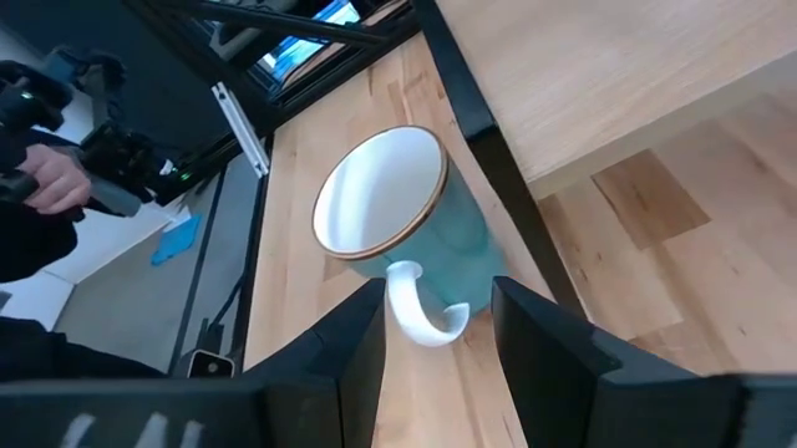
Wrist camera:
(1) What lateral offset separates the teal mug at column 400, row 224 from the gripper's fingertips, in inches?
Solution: Left 0.5 in
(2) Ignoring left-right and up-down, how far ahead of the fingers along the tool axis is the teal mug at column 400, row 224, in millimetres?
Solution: 103 mm
